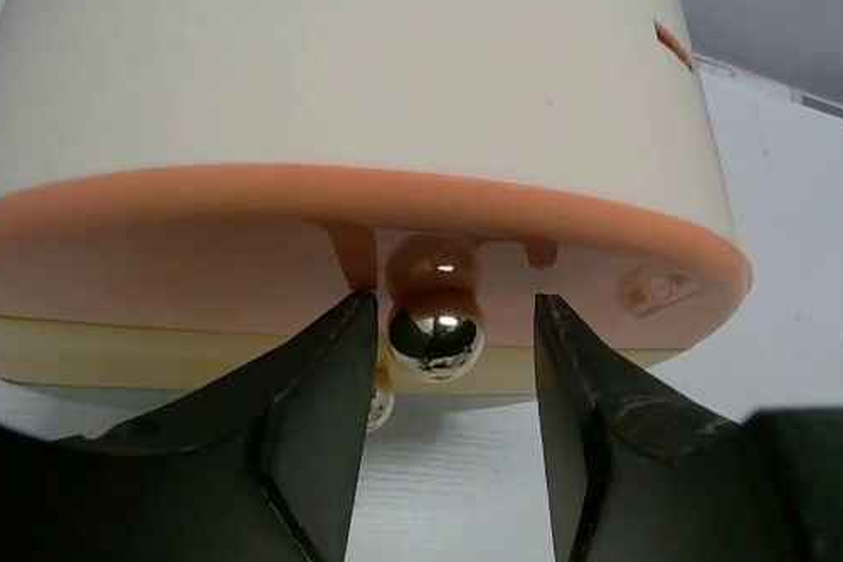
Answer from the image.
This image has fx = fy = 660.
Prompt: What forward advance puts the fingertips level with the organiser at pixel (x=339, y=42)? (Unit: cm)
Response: 2.0 cm

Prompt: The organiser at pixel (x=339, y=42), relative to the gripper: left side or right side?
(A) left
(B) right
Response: (A)

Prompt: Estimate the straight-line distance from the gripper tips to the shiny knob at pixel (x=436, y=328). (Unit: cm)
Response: 1.3 cm

